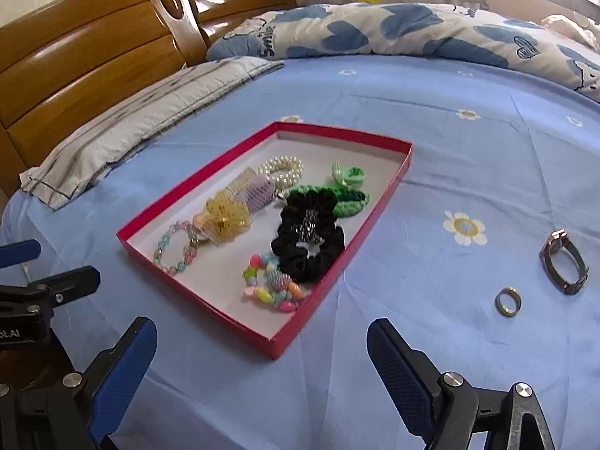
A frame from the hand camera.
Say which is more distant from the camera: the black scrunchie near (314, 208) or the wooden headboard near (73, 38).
the wooden headboard
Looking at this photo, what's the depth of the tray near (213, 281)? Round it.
24 centimeters
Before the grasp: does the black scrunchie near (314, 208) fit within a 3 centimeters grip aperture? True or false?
false
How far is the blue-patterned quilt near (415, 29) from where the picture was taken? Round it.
59 centimeters
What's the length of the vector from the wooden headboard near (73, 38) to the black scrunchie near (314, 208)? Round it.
100 centimeters
